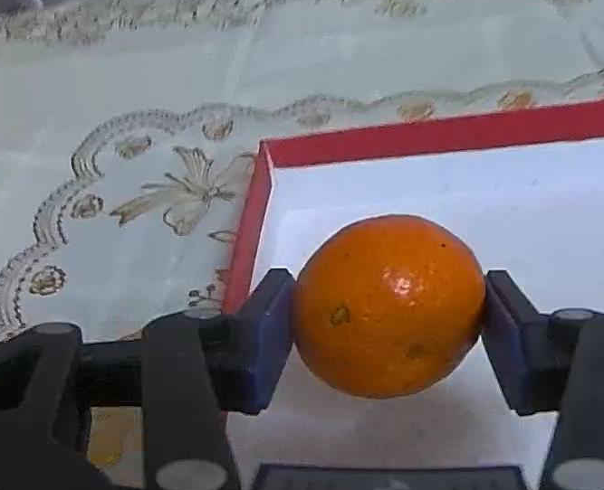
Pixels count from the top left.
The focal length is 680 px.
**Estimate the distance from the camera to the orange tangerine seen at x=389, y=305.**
Estimated at 0.132 metres.

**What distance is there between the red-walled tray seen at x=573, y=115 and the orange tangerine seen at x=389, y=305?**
They're about 0.165 metres apart.

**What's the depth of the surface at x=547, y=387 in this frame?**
Maybe 0.102 metres.

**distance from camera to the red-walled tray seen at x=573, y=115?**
Approximately 0.254 metres.

